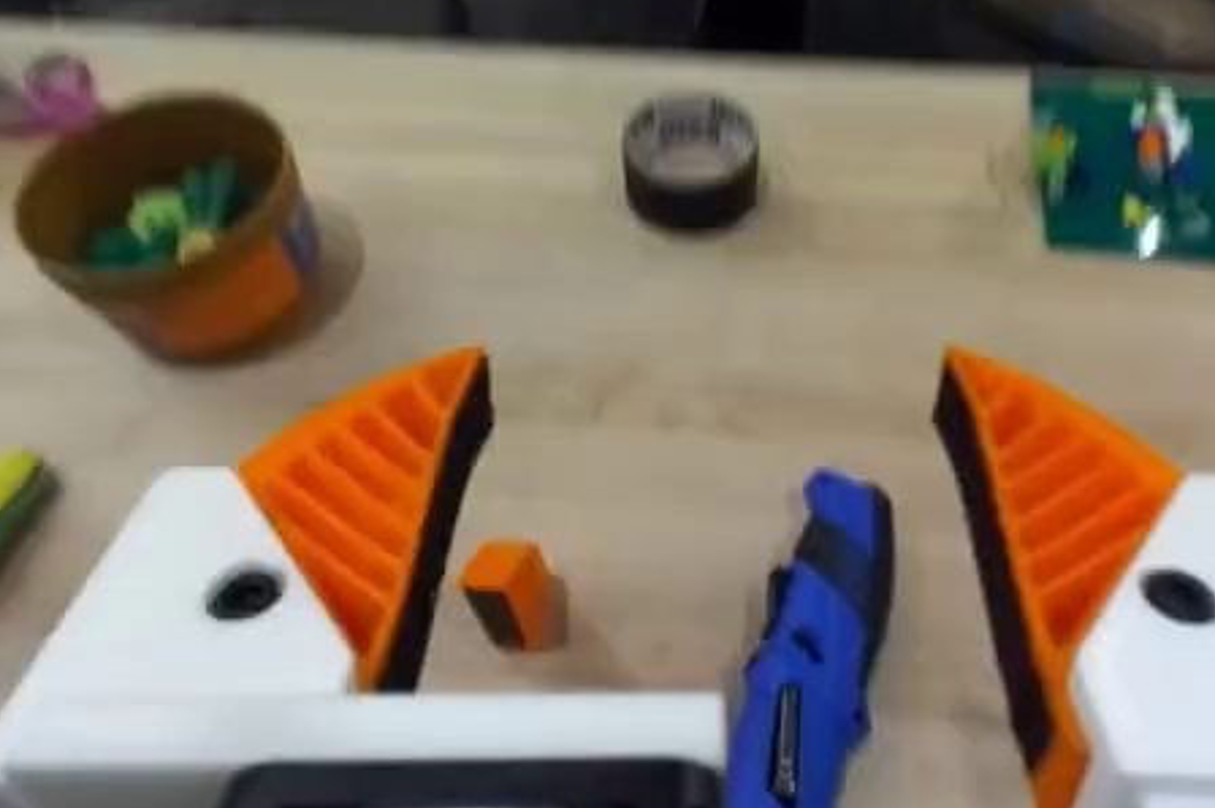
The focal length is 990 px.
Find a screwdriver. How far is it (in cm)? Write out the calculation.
Location: (814, 627)
Endpoints: (760, 637), (874, 663)
Apparent size = sqrt((874 - 760)^2 + (663 - 637)^2) = 117 px
Physical size ≈ 5.1 cm
Distance = focal length * physical size / apparent size = 990 * 5.1 / 117 = 43.2 cm
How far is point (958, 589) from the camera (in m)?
0.484
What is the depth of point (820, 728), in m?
0.409
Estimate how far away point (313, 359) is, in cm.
56.9
